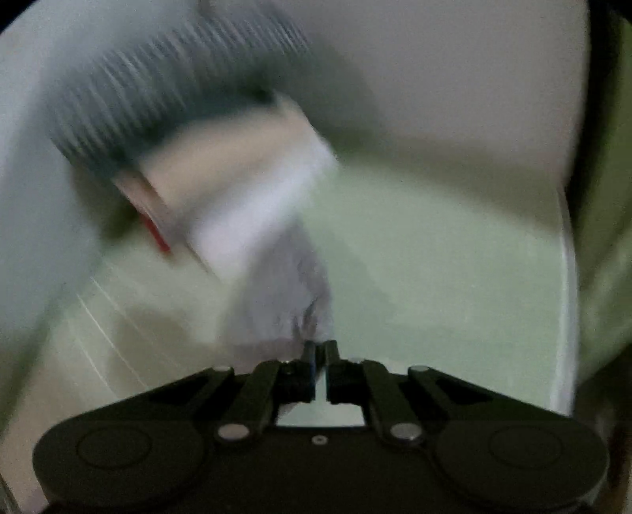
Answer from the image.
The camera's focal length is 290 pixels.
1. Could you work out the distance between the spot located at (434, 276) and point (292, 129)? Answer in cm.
~19.9 cm
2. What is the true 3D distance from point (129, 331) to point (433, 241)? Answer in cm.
~34.0 cm
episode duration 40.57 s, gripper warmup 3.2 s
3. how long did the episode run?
The episode ran 40.57 s.
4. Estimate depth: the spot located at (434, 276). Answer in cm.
~24.4 cm
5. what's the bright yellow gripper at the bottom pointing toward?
The gripper at the bottom is black, not yellow, and its tips point up toward a grey cloth.
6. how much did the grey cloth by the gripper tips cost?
Can't tell, a photo doesn't show what the cloth cost.
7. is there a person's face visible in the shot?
No, there's no face in view.
